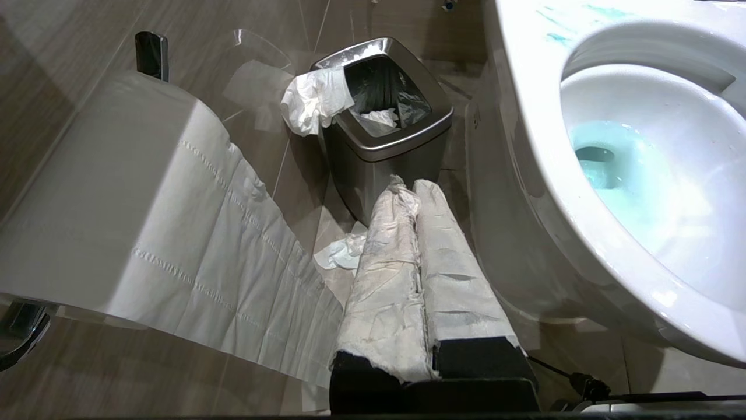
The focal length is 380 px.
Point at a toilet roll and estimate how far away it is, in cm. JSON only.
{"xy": [148, 241], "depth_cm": 14.5}
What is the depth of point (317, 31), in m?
0.700
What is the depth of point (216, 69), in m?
0.363
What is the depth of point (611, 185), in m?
0.599
